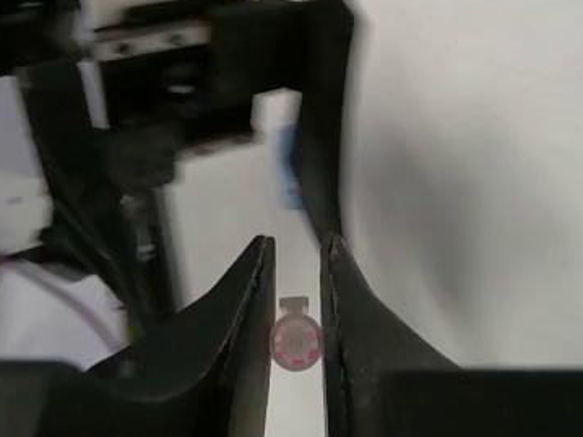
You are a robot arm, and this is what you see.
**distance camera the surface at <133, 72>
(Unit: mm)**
About 255 millimetres.

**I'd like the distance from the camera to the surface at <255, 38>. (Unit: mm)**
About 258 millimetres.

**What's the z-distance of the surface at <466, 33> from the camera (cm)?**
About 44.2 centimetres.

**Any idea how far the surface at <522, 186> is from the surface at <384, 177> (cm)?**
About 11.9 centimetres.

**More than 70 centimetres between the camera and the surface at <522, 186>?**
No.

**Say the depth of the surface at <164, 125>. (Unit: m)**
About 0.277 metres.

